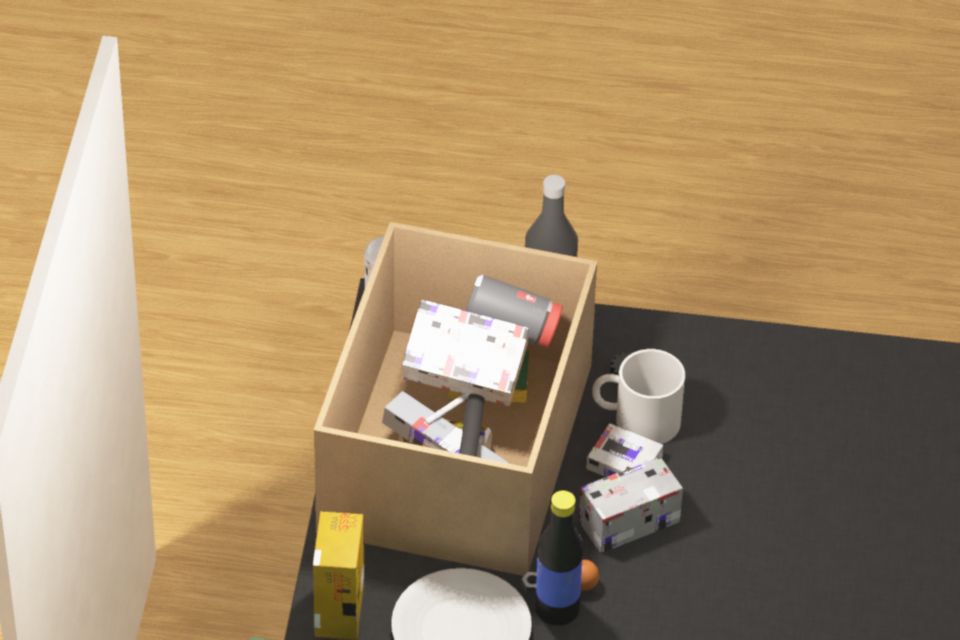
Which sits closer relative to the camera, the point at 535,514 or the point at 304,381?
the point at 535,514

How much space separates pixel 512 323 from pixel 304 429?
113.6cm

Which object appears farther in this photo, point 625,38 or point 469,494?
point 625,38

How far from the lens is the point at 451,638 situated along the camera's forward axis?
492.5 cm

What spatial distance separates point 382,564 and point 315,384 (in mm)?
1233

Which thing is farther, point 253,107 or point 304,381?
point 253,107

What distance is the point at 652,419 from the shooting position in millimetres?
5126

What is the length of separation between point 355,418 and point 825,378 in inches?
27.06

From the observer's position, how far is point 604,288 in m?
6.380

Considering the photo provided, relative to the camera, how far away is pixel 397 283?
5227mm

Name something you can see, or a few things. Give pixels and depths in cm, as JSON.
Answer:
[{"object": "jar", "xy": [515, 308], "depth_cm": 507.6}]

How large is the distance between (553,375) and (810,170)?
1465 mm

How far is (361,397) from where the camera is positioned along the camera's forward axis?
514.5 centimetres

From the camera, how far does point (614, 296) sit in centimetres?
636.8

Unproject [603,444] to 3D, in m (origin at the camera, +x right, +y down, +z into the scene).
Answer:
(0.174, 0.175, 5.132)

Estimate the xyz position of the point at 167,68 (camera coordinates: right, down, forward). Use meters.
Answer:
(-0.577, -0.464, 6.735)

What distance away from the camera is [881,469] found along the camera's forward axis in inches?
202.58

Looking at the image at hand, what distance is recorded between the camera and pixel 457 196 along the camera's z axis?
21.409 ft
